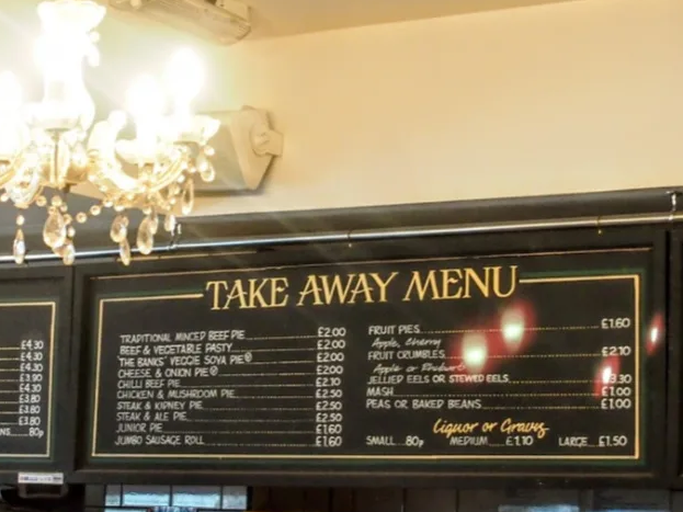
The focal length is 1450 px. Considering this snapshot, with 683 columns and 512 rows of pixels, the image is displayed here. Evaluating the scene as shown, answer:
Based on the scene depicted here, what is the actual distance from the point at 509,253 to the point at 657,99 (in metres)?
0.57

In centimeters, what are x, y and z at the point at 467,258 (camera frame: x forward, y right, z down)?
(399, 34, 1)

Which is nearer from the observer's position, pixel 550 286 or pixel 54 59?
pixel 54 59

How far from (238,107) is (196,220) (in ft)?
1.25

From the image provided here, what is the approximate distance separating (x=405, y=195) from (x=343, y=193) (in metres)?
0.20

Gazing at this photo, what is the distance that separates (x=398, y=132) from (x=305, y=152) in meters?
0.31

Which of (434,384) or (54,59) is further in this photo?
(434,384)

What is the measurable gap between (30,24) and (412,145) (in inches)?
44.8

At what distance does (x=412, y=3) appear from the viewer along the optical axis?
406 cm

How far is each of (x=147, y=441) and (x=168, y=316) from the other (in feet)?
1.26

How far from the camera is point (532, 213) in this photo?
3971mm

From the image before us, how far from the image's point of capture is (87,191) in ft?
15.2

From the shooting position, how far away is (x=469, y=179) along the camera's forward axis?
4134 mm

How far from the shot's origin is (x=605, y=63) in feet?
13.1

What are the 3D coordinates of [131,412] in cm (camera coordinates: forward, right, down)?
(441, -64, 48)

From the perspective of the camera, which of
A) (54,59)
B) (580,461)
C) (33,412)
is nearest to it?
(54,59)

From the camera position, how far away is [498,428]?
3880 mm

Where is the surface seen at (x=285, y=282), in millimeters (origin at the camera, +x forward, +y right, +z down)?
(4239, -163, 77)

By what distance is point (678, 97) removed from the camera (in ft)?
12.8

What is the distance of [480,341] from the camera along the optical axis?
394cm

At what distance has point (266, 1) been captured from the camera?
403 cm

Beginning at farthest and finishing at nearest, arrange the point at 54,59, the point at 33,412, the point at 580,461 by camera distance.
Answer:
the point at 33,412 > the point at 580,461 > the point at 54,59

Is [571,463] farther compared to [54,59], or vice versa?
[571,463]
